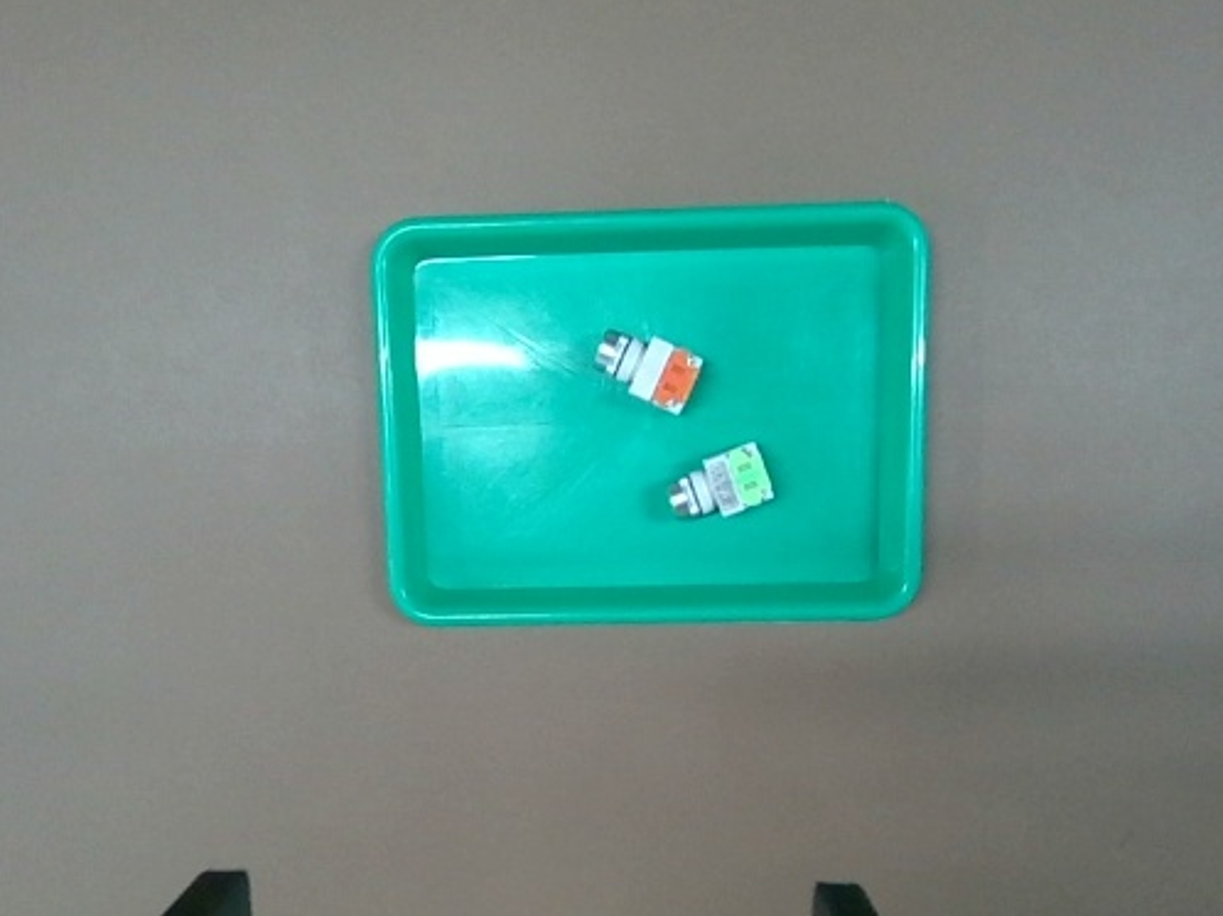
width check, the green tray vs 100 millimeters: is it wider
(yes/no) Yes.
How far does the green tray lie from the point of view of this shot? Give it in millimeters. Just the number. 623
